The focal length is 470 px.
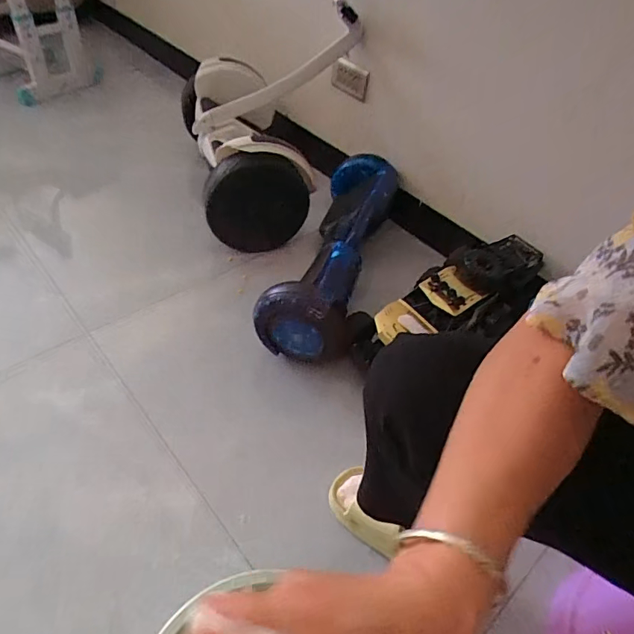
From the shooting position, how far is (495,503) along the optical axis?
0.246m

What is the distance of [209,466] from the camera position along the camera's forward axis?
0.755 m

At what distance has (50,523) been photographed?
2.154 feet

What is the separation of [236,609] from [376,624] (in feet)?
0.194

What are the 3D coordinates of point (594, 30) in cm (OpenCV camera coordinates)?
(44.1, -45.5, 74.2)

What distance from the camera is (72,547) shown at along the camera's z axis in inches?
25.13

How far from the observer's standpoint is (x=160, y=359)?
0.872 meters

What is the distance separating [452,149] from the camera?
1.104 m

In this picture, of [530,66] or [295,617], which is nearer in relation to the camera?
[295,617]

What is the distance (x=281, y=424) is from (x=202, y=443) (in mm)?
139

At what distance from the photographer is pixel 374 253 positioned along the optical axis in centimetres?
111.9

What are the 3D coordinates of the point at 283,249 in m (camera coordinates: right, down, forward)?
(-0.084, -0.167, 1.151)

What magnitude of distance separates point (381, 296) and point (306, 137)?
58.4cm

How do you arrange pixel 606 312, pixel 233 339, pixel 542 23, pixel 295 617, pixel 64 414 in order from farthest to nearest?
pixel 233 339, pixel 64 414, pixel 542 23, pixel 606 312, pixel 295 617

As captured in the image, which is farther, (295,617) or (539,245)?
(539,245)

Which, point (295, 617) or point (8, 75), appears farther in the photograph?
point (8, 75)

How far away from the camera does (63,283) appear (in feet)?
3.357

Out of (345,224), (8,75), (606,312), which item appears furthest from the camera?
(8,75)

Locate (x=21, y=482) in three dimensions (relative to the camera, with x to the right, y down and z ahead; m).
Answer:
(-0.438, 0.245, 0.691)

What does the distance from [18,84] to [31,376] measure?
1500mm

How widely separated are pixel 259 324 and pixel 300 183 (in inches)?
16.84

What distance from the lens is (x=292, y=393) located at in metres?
0.870

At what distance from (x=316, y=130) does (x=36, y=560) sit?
1.225m
